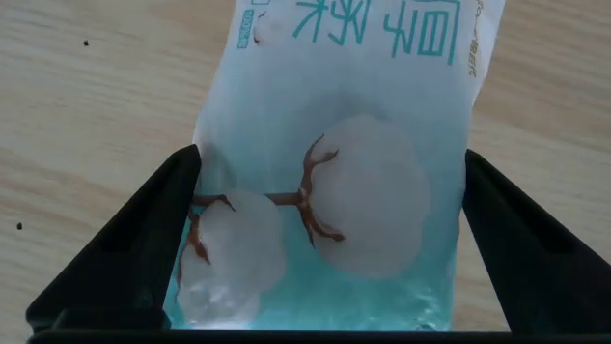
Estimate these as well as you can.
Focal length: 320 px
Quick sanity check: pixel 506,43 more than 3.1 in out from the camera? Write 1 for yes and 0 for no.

1

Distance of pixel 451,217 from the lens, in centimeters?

Approx. 10.2 cm

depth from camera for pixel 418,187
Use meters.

Approx. 0.101 m

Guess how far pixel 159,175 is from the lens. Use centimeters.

Approx. 9.4 cm

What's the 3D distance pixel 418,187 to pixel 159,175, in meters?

Approx. 0.080 m

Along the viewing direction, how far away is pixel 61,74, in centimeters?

Approx. 16.9 cm

